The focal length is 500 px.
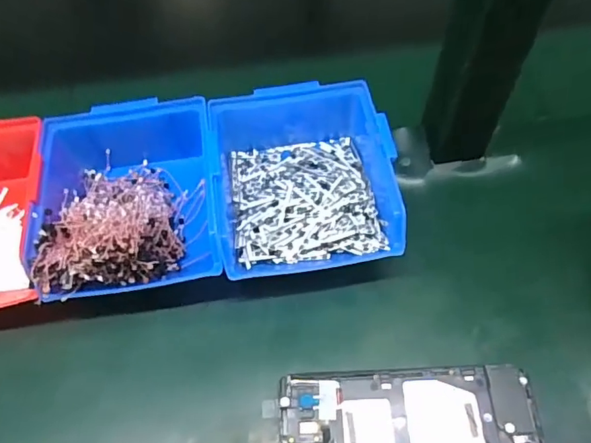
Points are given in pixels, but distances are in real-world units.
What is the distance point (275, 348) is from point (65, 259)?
0.147 metres

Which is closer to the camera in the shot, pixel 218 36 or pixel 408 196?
pixel 408 196

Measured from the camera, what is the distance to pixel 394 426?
292 mm

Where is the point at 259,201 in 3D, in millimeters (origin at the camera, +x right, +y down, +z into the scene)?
(-27, -15, 377)

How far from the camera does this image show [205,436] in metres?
0.319

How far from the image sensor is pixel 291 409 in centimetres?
29.7

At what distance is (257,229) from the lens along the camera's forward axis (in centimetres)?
36.4

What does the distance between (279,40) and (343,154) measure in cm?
80.1

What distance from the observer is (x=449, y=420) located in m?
0.293

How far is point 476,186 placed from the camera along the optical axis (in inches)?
15.93

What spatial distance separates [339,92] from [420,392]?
0.218m

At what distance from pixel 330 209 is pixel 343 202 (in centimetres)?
1.2

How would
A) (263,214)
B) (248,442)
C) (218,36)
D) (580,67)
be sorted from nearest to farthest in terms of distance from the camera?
(248,442), (263,214), (580,67), (218,36)

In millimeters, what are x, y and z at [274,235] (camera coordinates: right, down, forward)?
(-16, 10, 363)

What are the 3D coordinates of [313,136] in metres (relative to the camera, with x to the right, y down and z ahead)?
(0.015, -0.073, 0.429)

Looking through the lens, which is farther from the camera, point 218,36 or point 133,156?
point 218,36

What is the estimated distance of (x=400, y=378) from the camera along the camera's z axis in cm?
30.3

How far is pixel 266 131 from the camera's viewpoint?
0.421 m

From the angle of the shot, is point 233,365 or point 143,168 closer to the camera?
point 233,365

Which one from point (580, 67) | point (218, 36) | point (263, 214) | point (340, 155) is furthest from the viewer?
point (218, 36)

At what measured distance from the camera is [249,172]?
403 millimetres

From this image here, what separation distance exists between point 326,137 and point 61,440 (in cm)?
29.6

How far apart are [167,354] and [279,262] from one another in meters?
0.100
